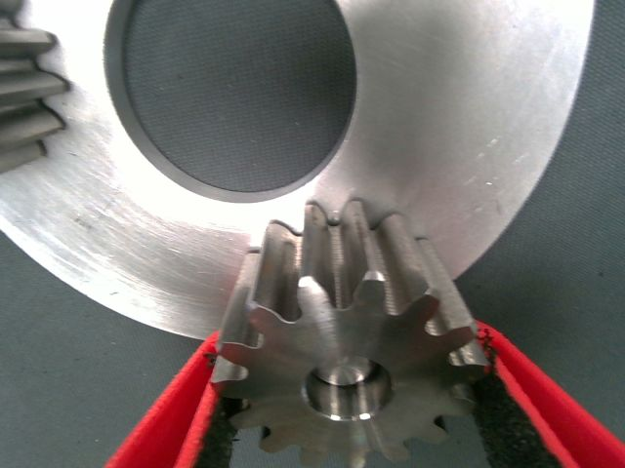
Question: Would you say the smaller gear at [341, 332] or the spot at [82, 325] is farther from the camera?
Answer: The spot at [82, 325]

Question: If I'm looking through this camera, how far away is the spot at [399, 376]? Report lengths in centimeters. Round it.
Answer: About 7 cm

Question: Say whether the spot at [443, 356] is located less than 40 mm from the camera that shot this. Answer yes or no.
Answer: No

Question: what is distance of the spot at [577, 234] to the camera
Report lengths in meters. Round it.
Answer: About 0.10 m

